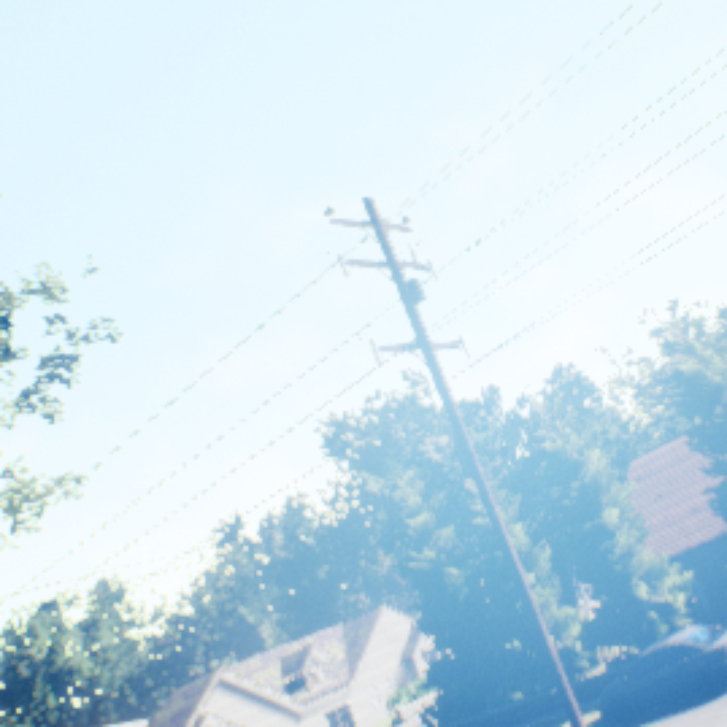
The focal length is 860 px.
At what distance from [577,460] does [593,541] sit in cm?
299

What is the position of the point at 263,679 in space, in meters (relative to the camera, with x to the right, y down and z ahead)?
(-6.39, 22.95, 66.66)

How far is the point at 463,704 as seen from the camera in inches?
1398

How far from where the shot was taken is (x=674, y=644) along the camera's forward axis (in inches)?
919

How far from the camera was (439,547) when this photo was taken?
3778cm

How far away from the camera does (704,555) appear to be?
31037 mm

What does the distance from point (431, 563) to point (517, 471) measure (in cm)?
672

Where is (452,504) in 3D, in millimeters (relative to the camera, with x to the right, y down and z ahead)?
(4522, 6544, 40498)

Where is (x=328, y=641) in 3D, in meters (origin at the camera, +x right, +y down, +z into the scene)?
(-1.94, 22.30, 72.38)

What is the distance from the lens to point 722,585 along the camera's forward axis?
1203 inches

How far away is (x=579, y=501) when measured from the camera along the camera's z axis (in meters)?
31.2

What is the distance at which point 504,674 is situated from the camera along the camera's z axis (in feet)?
111

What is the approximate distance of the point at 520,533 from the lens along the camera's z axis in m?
34.4

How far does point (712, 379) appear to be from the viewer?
2750 cm
